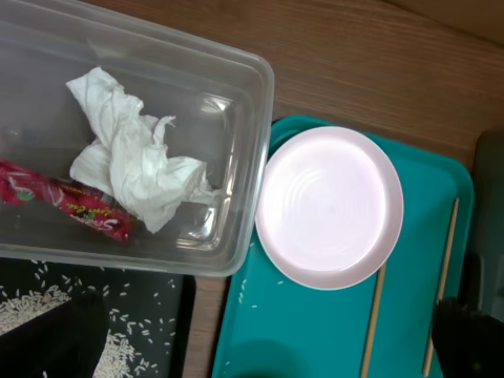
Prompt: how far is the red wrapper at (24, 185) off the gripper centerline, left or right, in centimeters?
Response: left: 22.1 centimeters

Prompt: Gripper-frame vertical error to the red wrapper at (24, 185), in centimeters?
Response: down: 5.6 centimeters

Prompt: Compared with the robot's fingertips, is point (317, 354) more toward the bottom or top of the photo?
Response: bottom

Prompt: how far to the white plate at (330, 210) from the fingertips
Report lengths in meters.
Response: 0.320 meters

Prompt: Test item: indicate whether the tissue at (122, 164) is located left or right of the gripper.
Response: left

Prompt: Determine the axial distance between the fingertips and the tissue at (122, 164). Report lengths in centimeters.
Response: 20.9 centimeters

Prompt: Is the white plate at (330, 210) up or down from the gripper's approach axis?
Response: down

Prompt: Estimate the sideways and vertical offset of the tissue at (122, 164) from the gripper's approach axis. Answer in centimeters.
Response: left: 13.3 centimeters / down: 3.9 centimeters

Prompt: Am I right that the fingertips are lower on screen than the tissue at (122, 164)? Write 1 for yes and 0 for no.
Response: 1

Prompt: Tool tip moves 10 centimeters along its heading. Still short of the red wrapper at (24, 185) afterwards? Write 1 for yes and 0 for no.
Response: 1

